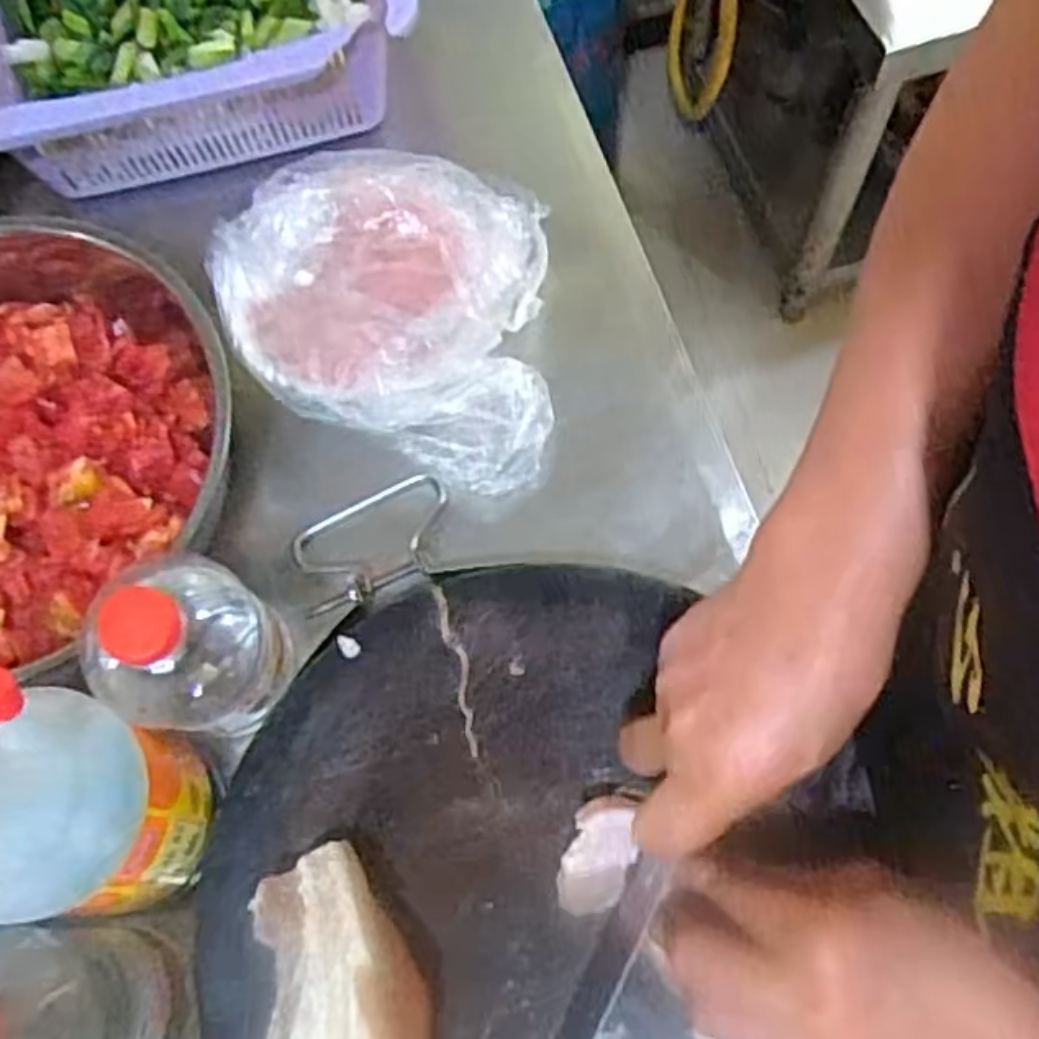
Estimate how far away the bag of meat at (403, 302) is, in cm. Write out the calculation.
Edges: (207, 265), (549, 265)
Real size ≈ 18.8 cm
Apparent size = 549 - 207 = 342 px
Focal length ≈ 990 px
Depth = focal length · real size / apparent size = 990 · 18.8 / 342 = 54.4 cm
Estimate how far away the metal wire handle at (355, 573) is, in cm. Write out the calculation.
Edges: (294, 564), (449, 497)
Real size ≈ 9.1 cm
Apparent size = √((449 - 294)² + (564 - 497)²) = 169 px
Depth = focal length · real size / apparent size = 990 · 9.1 / 169 = 53.3 cm
